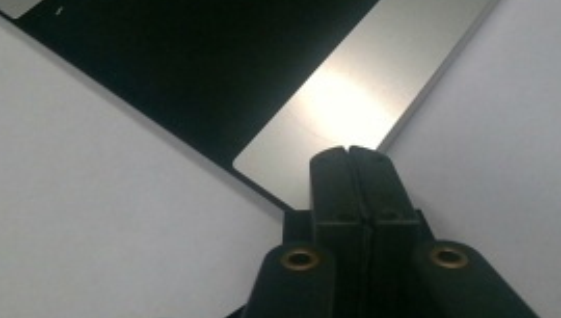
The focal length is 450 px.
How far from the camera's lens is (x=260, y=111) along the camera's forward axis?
0.431ft

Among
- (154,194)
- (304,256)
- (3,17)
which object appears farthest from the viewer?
(3,17)

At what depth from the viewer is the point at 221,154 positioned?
126 mm

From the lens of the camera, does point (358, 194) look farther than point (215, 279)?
No

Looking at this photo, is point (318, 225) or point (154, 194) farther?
point (154, 194)

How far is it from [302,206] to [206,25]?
0.072m

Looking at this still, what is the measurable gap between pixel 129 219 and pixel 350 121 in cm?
6.5

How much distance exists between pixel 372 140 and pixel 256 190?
0.034m

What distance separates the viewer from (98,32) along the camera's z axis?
6.13 inches

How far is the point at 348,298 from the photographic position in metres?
0.075

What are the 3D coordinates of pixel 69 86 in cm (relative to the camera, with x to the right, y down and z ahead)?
(-6.7, -2.3, 14.7)

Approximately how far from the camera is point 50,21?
0.162 meters

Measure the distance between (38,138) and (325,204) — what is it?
10.1cm

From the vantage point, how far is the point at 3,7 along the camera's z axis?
6.65 inches

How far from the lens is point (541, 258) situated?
0.336ft

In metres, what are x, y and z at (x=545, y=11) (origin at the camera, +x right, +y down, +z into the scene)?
(0.084, -0.047, 0.137)

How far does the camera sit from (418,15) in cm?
14.1

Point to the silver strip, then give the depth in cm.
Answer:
(366, 80), 13.2 cm
